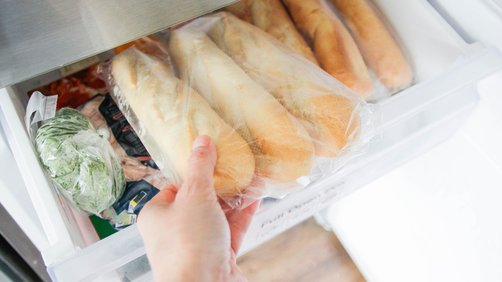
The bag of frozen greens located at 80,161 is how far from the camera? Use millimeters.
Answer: about 507 mm
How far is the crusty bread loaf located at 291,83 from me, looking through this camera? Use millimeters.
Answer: about 512 mm
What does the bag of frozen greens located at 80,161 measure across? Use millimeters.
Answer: about 72 mm
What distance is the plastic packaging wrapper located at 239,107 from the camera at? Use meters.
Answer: about 0.501 m
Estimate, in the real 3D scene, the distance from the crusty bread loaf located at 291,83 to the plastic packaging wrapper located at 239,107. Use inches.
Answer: about 2.5 in
